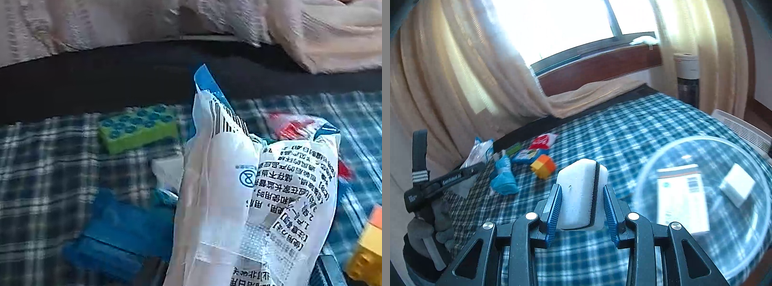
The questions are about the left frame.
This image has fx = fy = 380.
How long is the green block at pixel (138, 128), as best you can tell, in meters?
~0.066 meters
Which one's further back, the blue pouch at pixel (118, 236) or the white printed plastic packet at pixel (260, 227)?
the blue pouch
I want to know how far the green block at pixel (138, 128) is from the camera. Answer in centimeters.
~29.4 centimeters
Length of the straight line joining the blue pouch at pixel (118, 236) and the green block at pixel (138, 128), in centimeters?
~11.0 centimeters
